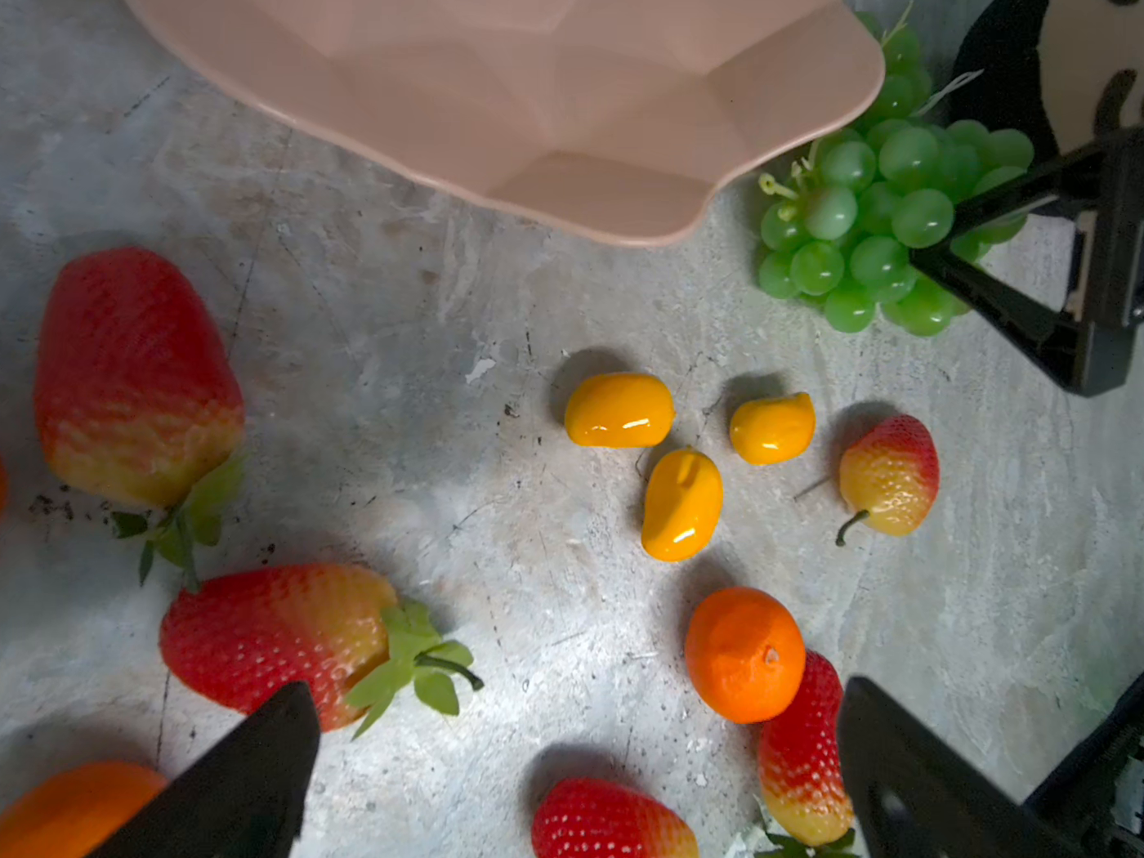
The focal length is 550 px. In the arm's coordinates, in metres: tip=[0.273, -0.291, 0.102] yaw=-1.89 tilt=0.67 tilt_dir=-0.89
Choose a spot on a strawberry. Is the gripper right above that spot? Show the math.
Strawberry: at (599, 824)
Where the gripper would land: (467, 577)
Error right in the picture ≈ 0.038 m
Error up in the picture ≈ -0.071 m
Picture right, in the arm's axes = (cos(yaw), sin(yaw)) = (cos(-1.89), sin(-1.89)) = (-0.314, -0.949)
Picture up, in the arm's axes = (-sin(yaw), cos(yaw)) = (0.949, -0.314)
Move = error right × picture right + error up × picture up = 0.038 × (-0.314, -0.949) + (-0.071) × (0.949, -0.314) = (-0.079, -0.014) m
New position = tip + move = (0.273, -0.291) + (-0.079, -0.014) = (0.194, -0.305) m
Length of the move = √((-0.079)² + (-0.014)²) = 0.080 m
Lined up (within 0.02 m)? 0.080 ≥ 0.02, so no
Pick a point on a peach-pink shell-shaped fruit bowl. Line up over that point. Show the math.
Peach-pink shell-shaped fruit bowl: at (571, 52)
Where the gripper would land: (467, 577)
Error right in the picture ≈ 0.030 m
Error up in the picture ≈ 0.169 m
Picture right, in the arm's axes = (cos(yaw), sin(yaw)) = (cos(-1.89), sin(-1.89)) = (-0.314, -0.949)
Picture up, in the arm's axes = (-sin(yaw), cos(yaw)) = (0.949, -0.314)
Move = error right × picture right + error up × picture up = 0.030 × (-0.314, -0.949) + 0.169 × (0.949, -0.314) = (0.151, -0.082) m
New position = tip + move = (0.273, -0.291) + (0.151, -0.082) = (0.424, -0.373) m
Length of the move = √(0.151² + (-0.082)²) = 0.172 m
Lined up already (within 0.02 m)? 0.172 ≥ 0.02, so no
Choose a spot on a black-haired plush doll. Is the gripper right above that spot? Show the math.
Black-haired plush doll: at (1110, 42)
Where the gripper would land: (467, 577)
Error right in the picture ≈ 0.253 m
Error up in the picture ≈ 0.197 m
Picture right, in the arm's axes = (cos(yaw), sin(yaw)) = (cos(-1.89), sin(-1.89)) = (-0.314, -0.949)
Picture up, in the arm's axes = (-sin(yaw), cos(yaw)) = (0.949, -0.314)
Move = error right × picture right + error up × picture up = 0.253 × (-0.314, -0.949) + 0.197 × (0.949, -0.314) = (0.108, -0.302) m
New position = tip + move = (0.273, -0.291) + (0.108, -0.302) = (0.381, -0.593) m
Length of the move = √(0.108² + (-0.302)²) = 0.321 m
Lined up (within 0.02 m)? 0.321 ≥ 0.02, so no
